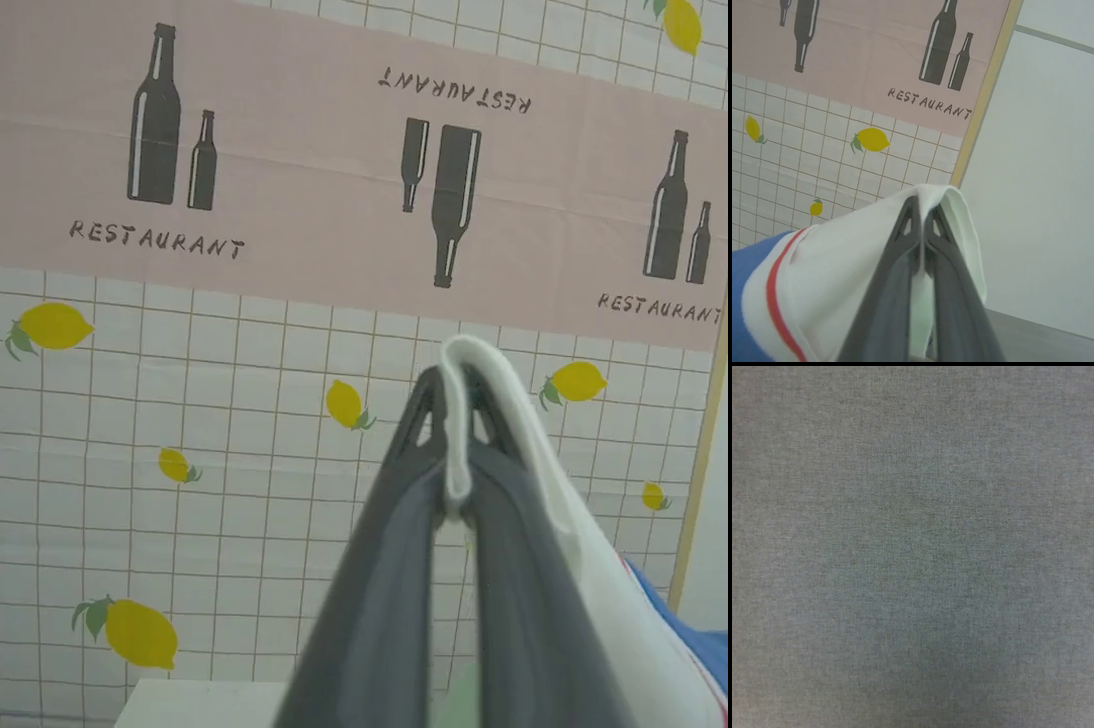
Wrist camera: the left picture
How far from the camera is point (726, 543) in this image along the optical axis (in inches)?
32.43

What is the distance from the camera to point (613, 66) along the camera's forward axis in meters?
0.524

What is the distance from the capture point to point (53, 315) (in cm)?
55.6

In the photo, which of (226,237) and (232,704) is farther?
(232,704)

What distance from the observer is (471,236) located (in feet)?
1.817

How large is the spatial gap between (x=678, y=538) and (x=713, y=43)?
636 mm

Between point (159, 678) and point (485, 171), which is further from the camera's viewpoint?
point (159, 678)

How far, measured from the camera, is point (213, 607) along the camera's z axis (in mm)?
614

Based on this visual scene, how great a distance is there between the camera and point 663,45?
520 millimetres

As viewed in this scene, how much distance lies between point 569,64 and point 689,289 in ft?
1.017

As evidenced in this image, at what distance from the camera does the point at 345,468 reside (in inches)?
23.32

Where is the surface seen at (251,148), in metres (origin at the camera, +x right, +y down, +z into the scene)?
(-0.118, -0.229, 0.532)

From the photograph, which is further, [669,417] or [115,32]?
[669,417]

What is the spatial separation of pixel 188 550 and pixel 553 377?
1.561 feet

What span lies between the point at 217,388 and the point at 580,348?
0.428 meters

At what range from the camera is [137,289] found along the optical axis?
554 millimetres

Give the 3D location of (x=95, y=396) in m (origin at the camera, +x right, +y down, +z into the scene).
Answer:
(-0.287, 0.034, 0.571)

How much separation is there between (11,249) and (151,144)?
180 millimetres

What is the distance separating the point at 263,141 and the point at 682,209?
1.637ft

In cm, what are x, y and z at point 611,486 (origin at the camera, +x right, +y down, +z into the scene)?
(31.8, 15.8, 60.6)

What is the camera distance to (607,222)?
55.5cm
